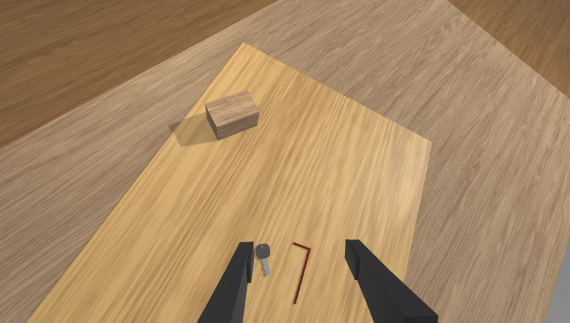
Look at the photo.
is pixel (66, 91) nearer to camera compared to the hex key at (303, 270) no
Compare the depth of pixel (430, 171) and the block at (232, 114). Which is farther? pixel (430, 171)
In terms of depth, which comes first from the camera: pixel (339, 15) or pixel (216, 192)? pixel (216, 192)
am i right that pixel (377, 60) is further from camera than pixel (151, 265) yes
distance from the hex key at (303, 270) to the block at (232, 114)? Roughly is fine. 25 cm
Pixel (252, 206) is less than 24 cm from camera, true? no
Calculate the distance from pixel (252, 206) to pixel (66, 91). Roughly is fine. 136 cm
